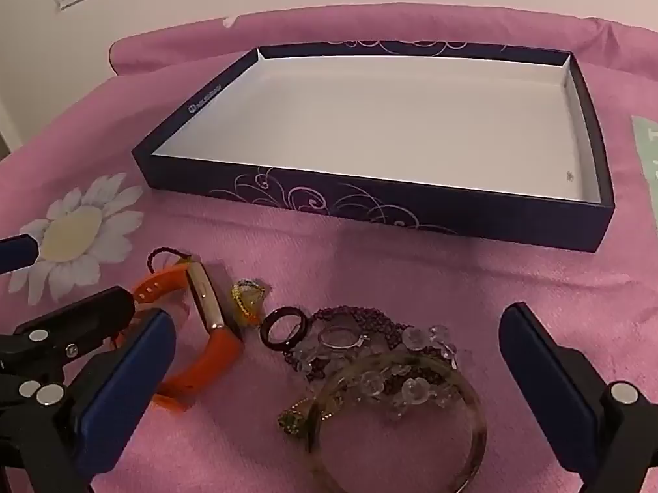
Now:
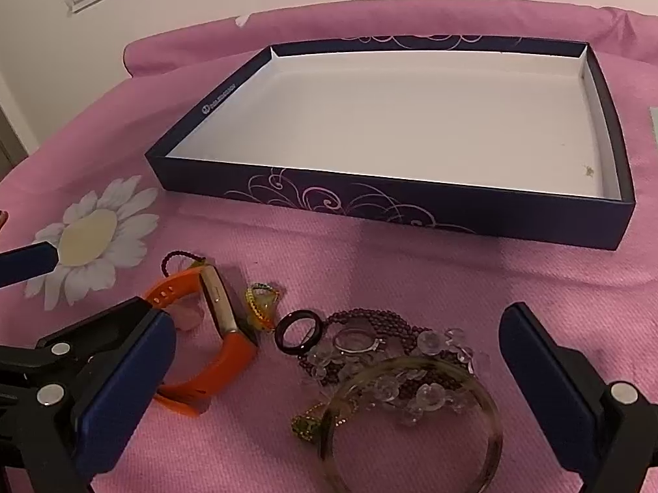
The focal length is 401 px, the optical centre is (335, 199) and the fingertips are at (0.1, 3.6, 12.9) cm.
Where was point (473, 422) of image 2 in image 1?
[457, 416]
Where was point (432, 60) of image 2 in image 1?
[417, 66]
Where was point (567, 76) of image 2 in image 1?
[550, 84]
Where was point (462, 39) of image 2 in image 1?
[448, 46]
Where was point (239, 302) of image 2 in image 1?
[225, 298]
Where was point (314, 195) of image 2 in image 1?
[300, 195]
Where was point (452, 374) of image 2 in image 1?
[436, 369]
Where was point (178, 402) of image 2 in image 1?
[167, 397]
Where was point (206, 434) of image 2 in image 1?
[192, 429]
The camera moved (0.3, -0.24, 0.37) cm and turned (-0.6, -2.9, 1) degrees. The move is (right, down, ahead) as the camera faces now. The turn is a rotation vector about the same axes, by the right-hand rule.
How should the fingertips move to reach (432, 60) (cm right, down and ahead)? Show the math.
Match in image 1: (417, 66)
Lens distortion: small
Corrected for the turn = (417, 66) rotated by (0.6, 2.9, -1) degrees = (436, 58)
Parallax in x = 436 - 432 = 4 px, too small to triangulate
Depth ~ 31.4 cm
Right of the camera ~ 8.1 cm
Down from the camera ~ -11.6 cm
From the fingertips = (right, down, depth) - fingertips = (8.1, -11.6, 31.4) - (0.1, 3.6, 12.9) = (8.0, -15.2, 18.5) cm
If I closed now, would that point be between the fingertips? no
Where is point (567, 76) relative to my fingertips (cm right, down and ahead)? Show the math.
Match in image 1: (550, 84)
Lens distortion: too large to triangulate
Depth ~ 27.1 cm
Right of the camera ~ 18.6 cm
Down from the camera ~ -9.9 cm
From the fingertips = (right, down, depth) - fingertips = (18.6, -9.9, 27.1) - (0.1, 3.6, 12.9) = (18.5, -13.5, 14.2) cm
If I closed now, would that point be between the fingertips? no
